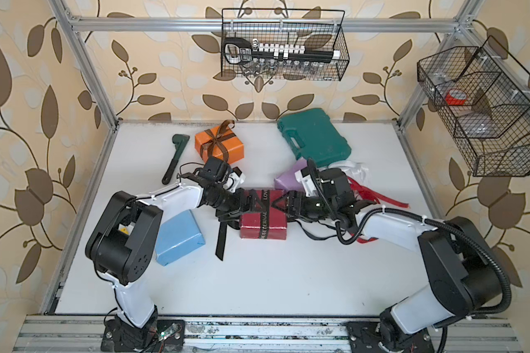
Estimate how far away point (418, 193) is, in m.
1.02
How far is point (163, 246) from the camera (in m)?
0.83
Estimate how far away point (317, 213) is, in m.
0.78
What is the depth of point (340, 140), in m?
1.11
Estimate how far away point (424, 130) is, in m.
1.14
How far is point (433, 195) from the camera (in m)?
1.06
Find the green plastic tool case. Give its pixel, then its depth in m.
(312, 136), 1.123 m
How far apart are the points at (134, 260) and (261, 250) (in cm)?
49.6
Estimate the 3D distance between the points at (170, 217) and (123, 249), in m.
0.11
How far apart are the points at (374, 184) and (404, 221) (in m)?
0.50
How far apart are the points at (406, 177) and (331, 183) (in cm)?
51.2
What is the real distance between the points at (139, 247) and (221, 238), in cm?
46.6
